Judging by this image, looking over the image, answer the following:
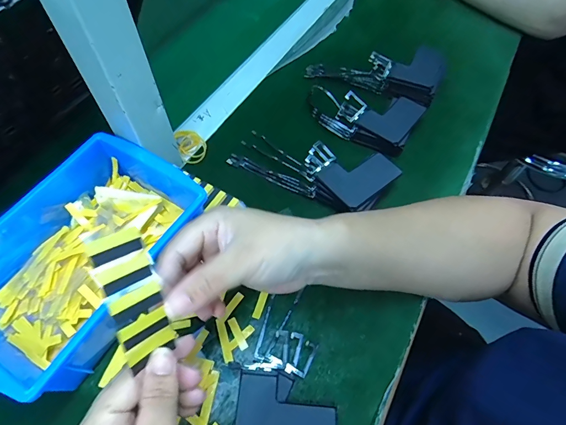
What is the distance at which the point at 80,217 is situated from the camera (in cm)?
33.7

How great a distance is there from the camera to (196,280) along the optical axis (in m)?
0.204

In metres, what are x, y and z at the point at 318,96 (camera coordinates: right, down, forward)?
(0.043, -0.141, 0.414)

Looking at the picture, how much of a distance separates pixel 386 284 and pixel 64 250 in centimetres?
28.7

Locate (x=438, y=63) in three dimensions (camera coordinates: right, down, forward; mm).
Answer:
(214, -205, 469)

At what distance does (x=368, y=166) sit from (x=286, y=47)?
266mm

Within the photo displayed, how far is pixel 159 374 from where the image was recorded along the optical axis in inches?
7.73

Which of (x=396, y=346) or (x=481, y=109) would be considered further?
(x=481, y=109)

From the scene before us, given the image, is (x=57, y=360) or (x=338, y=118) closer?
(x=57, y=360)

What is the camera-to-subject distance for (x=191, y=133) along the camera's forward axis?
41.9cm

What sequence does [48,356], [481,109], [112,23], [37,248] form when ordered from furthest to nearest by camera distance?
1. [481,109]
2. [37,248]
3. [48,356]
4. [112,23]

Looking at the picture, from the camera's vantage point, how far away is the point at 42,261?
12.15 inches

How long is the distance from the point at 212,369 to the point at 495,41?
0.622m

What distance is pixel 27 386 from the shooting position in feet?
0.756

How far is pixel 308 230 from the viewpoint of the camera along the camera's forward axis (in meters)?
0.232

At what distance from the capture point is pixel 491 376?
0.757 feet

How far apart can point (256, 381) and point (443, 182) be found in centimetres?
32.7

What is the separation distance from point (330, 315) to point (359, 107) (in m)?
0.258

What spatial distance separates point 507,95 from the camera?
64.9 centimetres

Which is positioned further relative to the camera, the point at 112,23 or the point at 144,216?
the point at 144,216

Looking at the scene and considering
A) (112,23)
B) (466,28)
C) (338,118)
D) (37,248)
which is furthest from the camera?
(466,28)

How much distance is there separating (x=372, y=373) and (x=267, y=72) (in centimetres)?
40.5

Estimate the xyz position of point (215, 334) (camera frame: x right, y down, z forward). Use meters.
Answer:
(-0.060, 0.109, 0.306)
